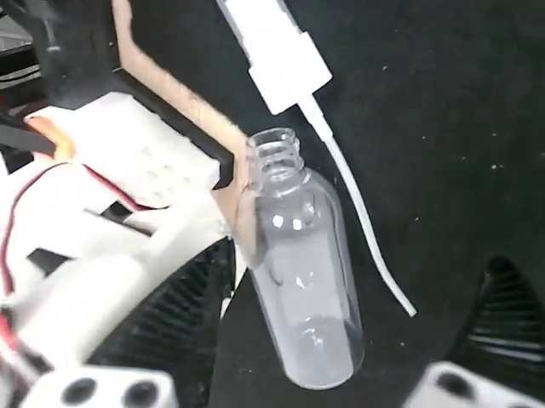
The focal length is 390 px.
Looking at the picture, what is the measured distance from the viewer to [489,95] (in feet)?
0.407

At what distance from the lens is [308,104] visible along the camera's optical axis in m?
0.129

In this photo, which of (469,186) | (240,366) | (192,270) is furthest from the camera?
(240,366)

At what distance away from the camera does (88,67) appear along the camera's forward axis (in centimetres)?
15.7

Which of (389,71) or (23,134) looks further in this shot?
(23,134)

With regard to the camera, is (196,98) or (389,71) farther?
(196,98)

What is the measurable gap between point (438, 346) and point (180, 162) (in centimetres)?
14.8

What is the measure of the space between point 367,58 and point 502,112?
4.7 centimetres

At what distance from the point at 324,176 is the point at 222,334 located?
0.122 metres

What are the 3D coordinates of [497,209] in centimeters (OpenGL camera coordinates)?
(8.5, -0.3, -14.3)

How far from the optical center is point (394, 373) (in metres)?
0.203

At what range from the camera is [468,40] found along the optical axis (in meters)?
0.118

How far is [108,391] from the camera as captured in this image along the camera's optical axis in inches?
2.87

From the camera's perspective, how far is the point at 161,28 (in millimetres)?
141

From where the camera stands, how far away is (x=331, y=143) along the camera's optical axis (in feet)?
0.466

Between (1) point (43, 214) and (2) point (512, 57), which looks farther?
(1) point (43, 214)

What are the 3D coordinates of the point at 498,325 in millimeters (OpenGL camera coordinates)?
(52, -28, -87)

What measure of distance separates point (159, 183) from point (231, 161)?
0.031 m

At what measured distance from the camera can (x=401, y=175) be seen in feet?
0.477

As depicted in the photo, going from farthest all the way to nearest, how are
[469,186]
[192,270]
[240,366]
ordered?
[240,366]
[469,186]
[192,270]

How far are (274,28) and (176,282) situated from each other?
3.32 inches

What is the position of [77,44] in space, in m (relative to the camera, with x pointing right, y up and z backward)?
(-0.075, 0.061, -0.152)

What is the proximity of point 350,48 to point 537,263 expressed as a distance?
4.32 inches
